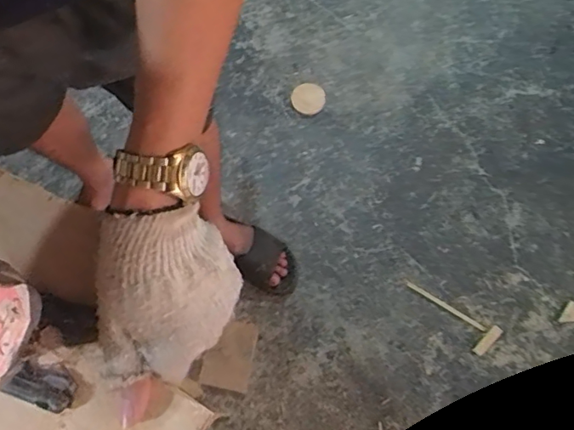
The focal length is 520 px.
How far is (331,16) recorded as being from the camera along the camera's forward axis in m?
1.34

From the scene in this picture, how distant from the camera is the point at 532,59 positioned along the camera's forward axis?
1.28 meters

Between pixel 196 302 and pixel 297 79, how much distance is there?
1024mm

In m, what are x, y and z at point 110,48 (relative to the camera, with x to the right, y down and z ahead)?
(-0.183, -0.173, 0.533)

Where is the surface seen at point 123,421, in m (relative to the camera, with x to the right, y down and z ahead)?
(-0.105, 0.133, 0.331)

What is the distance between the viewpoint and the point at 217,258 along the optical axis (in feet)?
1.16

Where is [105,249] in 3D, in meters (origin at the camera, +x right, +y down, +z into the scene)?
(-0.114, 0.022, 0.325)

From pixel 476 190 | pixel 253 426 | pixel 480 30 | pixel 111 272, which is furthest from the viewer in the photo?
pixel 480 30

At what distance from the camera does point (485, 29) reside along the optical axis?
1315 millimetres

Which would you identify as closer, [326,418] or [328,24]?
[326,418]

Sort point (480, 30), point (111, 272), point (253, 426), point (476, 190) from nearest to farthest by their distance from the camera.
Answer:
point (111, 272), point (253, 426), point (476, 190), point (480, 30)

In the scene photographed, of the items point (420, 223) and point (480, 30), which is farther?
point (480, 30)

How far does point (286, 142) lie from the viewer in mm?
1244

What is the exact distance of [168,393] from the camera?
1.138 feet

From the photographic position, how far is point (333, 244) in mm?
1182

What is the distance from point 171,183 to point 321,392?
0.88 m

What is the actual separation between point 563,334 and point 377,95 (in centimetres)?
65.6

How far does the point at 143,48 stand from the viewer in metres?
0.31

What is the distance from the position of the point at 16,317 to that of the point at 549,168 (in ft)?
3.88

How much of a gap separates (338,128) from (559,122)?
0.50m

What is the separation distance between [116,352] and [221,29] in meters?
0.21

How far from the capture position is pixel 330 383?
3.596 feet

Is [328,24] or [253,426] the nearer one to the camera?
[253,426]
